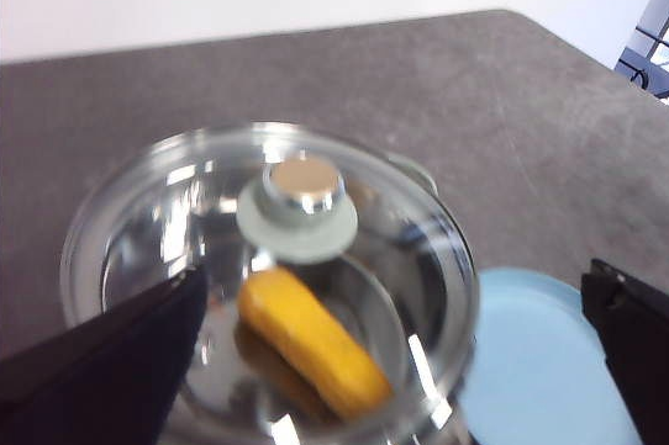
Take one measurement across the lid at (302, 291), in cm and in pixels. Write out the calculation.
Actual span ≈ 23.3 cm
Endpoints: (62, 291), (475, 291)
Span in the image = 475 - 62 = 413 px
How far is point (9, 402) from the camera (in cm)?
6.4
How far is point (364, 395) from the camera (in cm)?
33.4
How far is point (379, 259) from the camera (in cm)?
44.1
